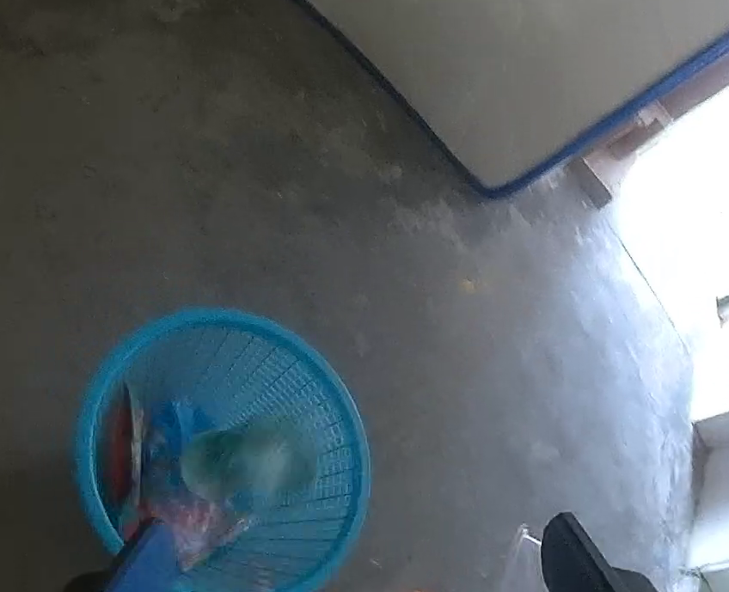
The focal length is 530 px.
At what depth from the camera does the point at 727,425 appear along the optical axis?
1.480m

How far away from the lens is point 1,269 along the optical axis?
0.548 meters

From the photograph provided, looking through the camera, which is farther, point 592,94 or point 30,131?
point 592,94

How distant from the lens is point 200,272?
0.712 metres

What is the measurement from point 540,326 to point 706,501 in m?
0.949

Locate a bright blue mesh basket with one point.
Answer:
[221,456]

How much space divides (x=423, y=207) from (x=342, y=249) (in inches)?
10.54

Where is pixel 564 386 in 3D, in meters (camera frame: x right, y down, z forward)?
(0.440, 0.187, 1.093)

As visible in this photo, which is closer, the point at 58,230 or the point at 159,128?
the point at 58,230

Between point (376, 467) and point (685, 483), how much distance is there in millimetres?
1147

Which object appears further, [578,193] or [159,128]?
[578,193]

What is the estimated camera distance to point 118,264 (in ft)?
2.122

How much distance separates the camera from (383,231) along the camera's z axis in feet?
3.176

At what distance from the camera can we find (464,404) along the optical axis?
0.886 metres

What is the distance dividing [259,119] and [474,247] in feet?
1.684

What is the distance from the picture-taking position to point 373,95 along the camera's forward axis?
118.2cm

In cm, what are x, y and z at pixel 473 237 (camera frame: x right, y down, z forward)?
(23.4, -13.1, 113.1)

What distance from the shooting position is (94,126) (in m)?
0.720
